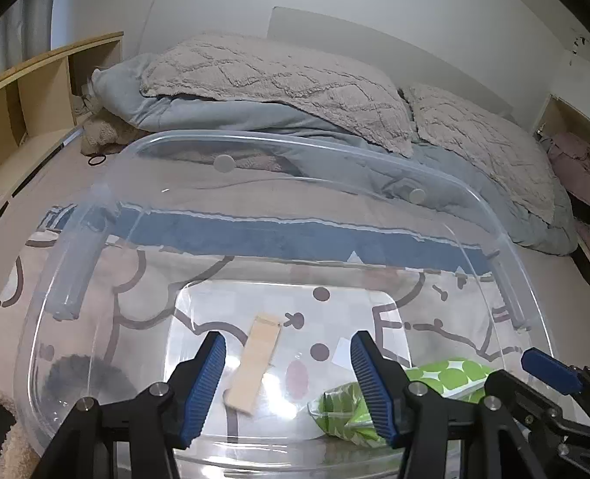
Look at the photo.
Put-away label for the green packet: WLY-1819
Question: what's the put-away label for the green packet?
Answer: WLY-1819

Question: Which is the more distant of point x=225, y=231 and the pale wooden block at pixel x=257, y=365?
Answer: point x=225, y=231

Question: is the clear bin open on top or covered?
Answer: It's open on top, with no lid on it.

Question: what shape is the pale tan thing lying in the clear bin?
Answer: long, thin rectangle

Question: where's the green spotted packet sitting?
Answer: It's inside the clear plastic bin, on the right side near the gripper.

